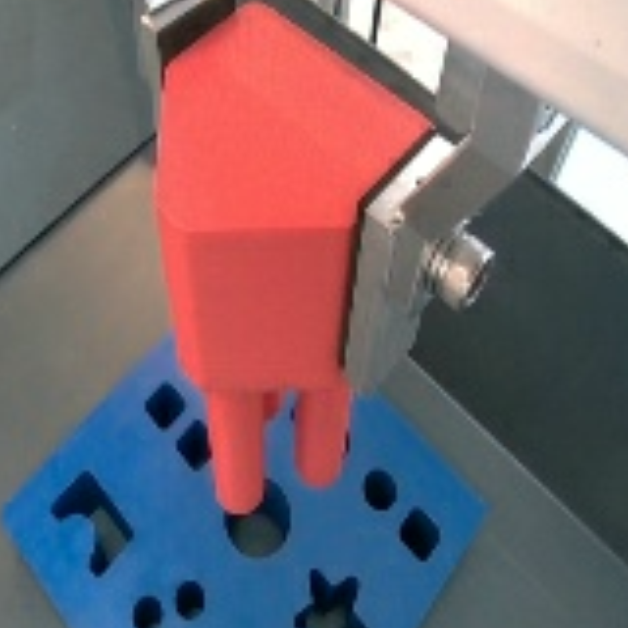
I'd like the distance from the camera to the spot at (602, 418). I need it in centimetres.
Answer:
It's roughly 43.2 cm from the lens.
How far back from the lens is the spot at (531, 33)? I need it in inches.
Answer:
I'd estimate 2.9 in.
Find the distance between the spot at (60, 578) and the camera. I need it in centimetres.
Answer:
Depth: 35.7 cm.
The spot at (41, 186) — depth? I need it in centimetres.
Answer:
I'd say 53.0 cm.
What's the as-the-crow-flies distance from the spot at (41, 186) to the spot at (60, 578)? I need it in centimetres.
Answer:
roughly 28.4 cm
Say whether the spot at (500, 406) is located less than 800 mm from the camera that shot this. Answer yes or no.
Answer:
yes
